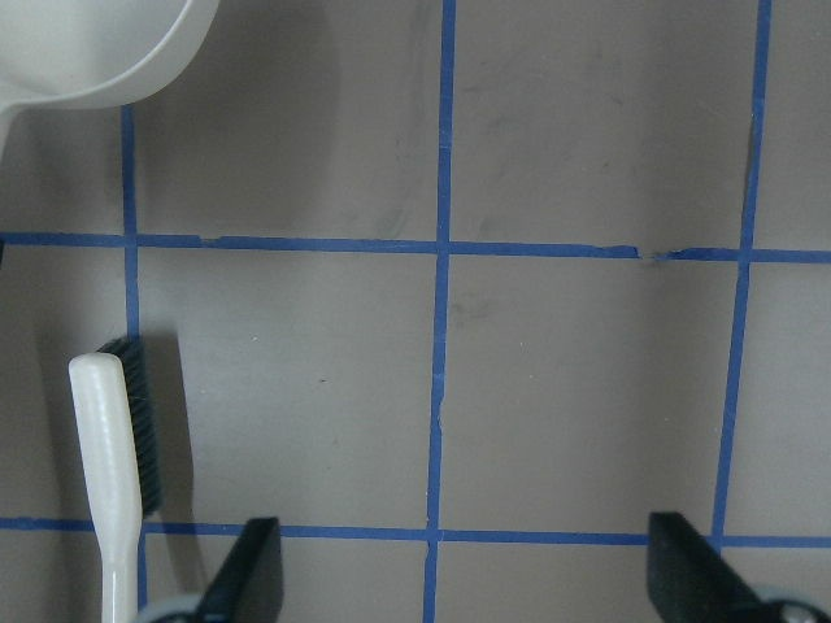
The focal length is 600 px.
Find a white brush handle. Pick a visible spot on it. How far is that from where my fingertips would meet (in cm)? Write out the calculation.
Where the fingertips would meet: pixel (463, 532), depth ≈ 16.0 cm
White brush handle: pixel (96, 373), depth ≈ 42.4 cm
Ahead = object depth - fingertip depth = 42.4 - 16.0 = 26.4 cm
Right of the fingertips ≈ -24.2 cm
Down from the fingertips ≈ -1.3 cm
Straight-line distance = √(ahead² + right² + down²) = √(26.4² + (-24.2)² + (-1.3)²) = 35.8 cm
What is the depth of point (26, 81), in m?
0.44
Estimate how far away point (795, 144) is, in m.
0.46
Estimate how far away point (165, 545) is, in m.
0.50
